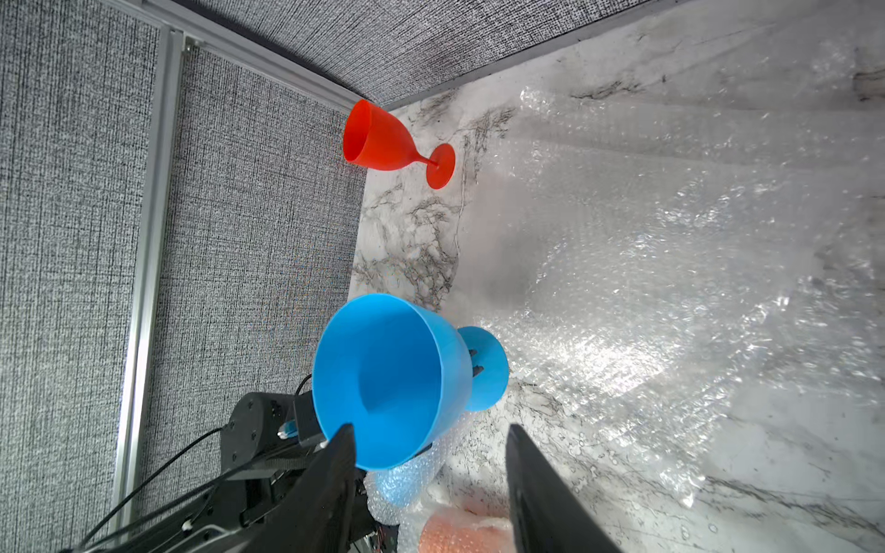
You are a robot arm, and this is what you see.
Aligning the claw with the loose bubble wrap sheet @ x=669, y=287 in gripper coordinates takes 0.221 m right and 0.056 m down.
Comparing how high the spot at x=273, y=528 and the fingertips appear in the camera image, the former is lower.
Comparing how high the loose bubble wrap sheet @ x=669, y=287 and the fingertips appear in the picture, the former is higher.
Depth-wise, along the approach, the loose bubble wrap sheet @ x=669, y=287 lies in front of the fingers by 0.191 m.
